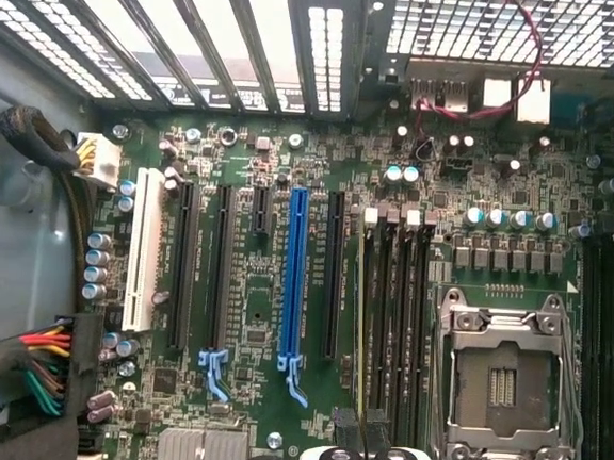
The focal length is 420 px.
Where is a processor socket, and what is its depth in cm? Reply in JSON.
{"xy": [501, 384], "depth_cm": 22.7}
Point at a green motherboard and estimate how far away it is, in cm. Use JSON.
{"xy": [257, 321], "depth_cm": 23.1}
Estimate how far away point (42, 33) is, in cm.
17.0
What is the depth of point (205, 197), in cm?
23.7
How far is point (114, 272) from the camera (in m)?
0.232
